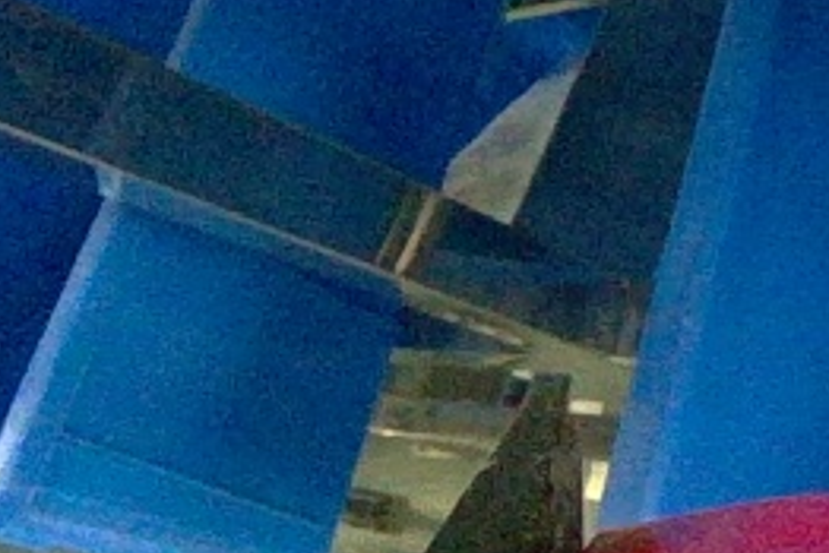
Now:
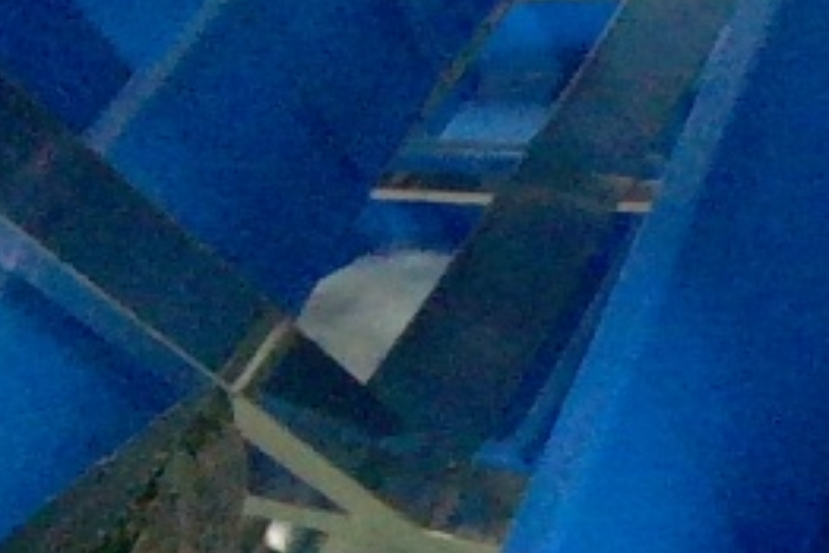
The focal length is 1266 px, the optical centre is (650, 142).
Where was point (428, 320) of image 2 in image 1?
[567, 131]
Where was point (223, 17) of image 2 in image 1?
out of view
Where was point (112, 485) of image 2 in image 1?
on the gripper
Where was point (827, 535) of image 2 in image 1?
out of view
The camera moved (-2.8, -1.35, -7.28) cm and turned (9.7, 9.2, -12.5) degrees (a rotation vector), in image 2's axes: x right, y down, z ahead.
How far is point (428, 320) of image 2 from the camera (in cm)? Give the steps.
In image 1: (567, 131)
Lens distortion: small
Corrected for the turn = (567, 131) rotated by (-9.7, -9.2, 12.5) degrees = (338, 307)
Parallax in x = 338 - 428 = -90 px
Pixels from centre = 338 - 650 = -312 px
Depth = (focal length * move right - pixels from centre * move ahead) / parallax = (1266 * (-2.8) - (-312) * (-7.28)) / (-90) = (-3544.8 - 2271.36) / (-90) = -5816.16 / (-90) = 64.6 cm
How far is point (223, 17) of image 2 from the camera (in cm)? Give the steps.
In image 1: out of view, so can't triangulate
Depth by eye ≈ 67.6 cm
